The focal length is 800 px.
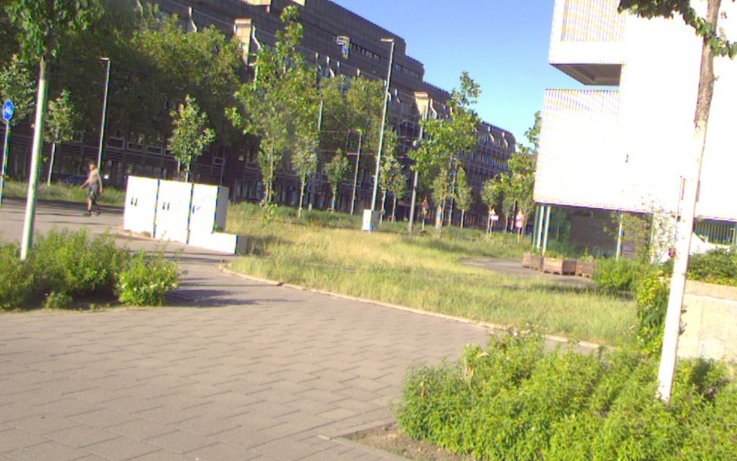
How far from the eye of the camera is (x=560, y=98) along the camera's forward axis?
34.9 m

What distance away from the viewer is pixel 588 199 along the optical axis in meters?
33.9

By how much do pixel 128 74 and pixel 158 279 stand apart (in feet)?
259

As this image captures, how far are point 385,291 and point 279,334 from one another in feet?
11.9

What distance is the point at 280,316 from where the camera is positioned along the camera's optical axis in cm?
906

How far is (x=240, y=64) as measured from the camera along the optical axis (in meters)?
80.4

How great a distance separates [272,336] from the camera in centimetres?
784

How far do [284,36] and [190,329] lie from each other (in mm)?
20155

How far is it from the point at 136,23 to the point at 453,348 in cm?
511

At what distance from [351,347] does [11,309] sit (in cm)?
325

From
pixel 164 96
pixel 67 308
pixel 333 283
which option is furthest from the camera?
pixel 164 96

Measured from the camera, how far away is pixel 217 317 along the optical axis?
28.8 ft

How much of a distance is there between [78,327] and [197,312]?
1601 mm

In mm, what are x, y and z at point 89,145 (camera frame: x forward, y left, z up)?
(82084, 26991, 7972)

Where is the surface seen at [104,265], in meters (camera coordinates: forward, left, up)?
(9.25, 2.88, -0.37)

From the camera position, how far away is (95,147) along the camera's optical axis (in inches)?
3261

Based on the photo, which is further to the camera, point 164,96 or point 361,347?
point 164,96

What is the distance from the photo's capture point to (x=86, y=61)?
68529 millimetres

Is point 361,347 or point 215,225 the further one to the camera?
point 215,225

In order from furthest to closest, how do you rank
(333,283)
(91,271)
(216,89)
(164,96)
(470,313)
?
(216,89) → (164,96) → (333,283) → (470,313) → (91,271)

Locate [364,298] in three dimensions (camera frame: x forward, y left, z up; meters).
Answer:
(11.50, 0.02, -0.94)

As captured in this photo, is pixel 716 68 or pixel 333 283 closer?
pixel 716 68

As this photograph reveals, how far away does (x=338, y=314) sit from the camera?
32.0ft
